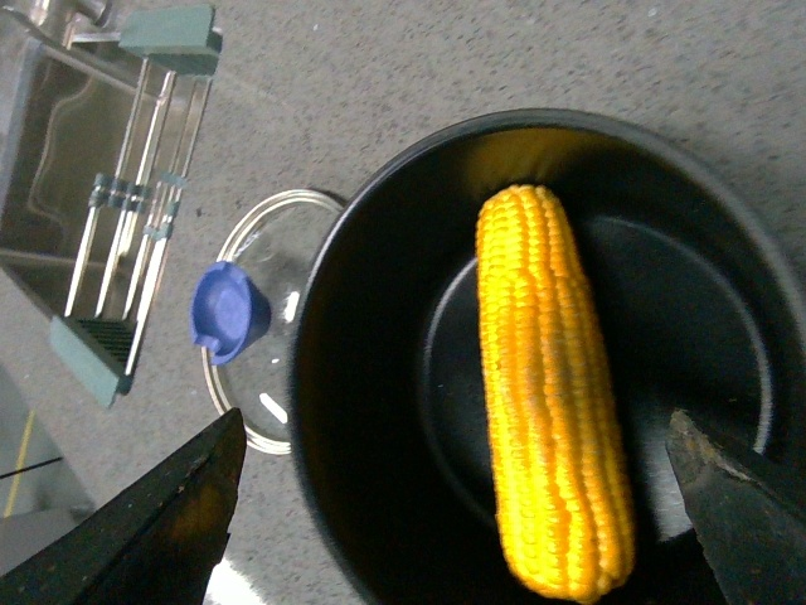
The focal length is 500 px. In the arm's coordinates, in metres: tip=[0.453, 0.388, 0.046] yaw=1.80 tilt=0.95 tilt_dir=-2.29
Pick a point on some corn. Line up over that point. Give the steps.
Corn: pixel (547, 391)
Going straight down, the gripper lands at: (606, 417)
Offset right in the image ≈ -0.016 m
Offset up in the image ≈ 0.009 m
Image right, in the arm's axes = (cos(yaw), sin(yaw)) = (cos(1.80), sin(1.80)) = (-0.227, 0.974)
Image up, in the arm's axes = (-sin(yaw), cos(yaw)) = (-0.974, -0.227)
Move = offset right × image right + offset up × image up = -0.016 × (-0.227, 0.974) + 0.009 × (-0.974, -0.227) = (-0.005, -0.018) m
Goal = tip + move = (0.453, 0.388) + (-0.005, -0.018) = (0.448, 0.370) m
Length of the move = √((-0.005)² + (-0.018)²) = 0.019 m
Lined up before the move (within 0.02 m)? 0.019 < 0.02, so yes
